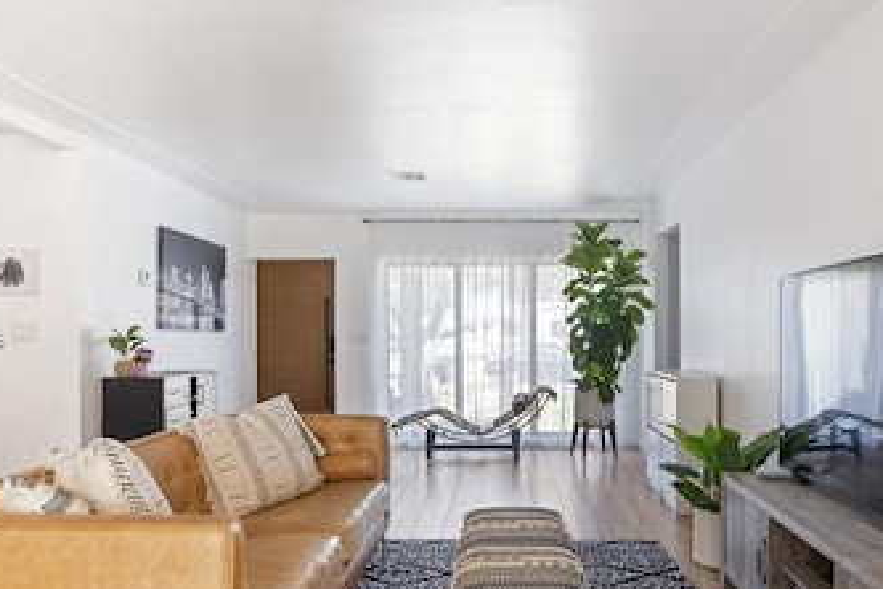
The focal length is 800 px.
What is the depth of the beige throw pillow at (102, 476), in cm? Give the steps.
Edge pixels: (50, 457), (172, 512)
Real span: about 36.2 cm
Span in pixels = sqrt((172 - 50)^2 + (512 - 457)^2) = 134 px
Distance = focal length * real span / span in pixels = 800 * 36.2 / 134 = 216.1 cm
